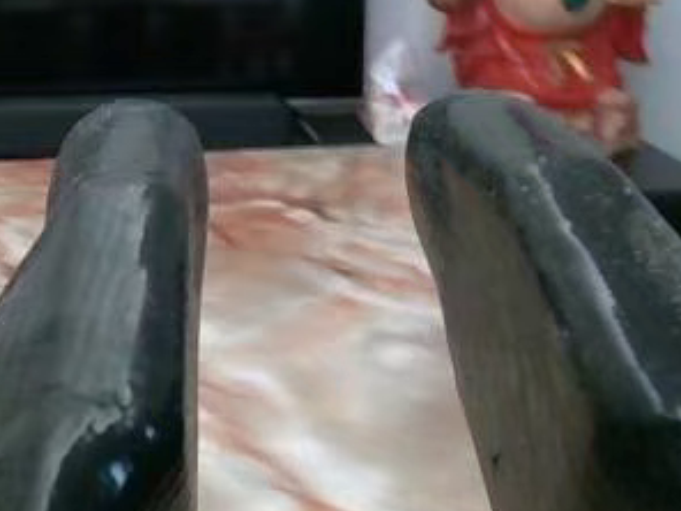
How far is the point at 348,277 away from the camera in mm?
578

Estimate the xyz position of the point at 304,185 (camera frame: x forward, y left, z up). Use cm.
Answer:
(74.1, 2.9, 5.7)

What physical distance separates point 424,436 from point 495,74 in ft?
3.317

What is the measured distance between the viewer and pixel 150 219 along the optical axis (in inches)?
2.82

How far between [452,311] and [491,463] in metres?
0.016

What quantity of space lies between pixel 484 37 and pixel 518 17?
0.182ft

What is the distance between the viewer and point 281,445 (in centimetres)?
41.6

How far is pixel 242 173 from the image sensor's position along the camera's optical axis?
764 mm

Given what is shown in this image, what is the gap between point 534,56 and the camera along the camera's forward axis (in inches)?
53.41

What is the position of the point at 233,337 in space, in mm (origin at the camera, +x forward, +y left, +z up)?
(502, 58, -43)

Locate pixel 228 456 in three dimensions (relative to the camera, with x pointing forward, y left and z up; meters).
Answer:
(0.405, 0.049, -0.085)

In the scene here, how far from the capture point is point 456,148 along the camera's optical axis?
9.0 centimetres

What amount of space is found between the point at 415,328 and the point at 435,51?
3.372 ft

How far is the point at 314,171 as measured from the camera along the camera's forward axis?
2.536ft

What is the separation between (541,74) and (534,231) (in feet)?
4.380

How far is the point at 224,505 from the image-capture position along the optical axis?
37.6 cm

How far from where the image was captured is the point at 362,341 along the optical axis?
19.80 inches
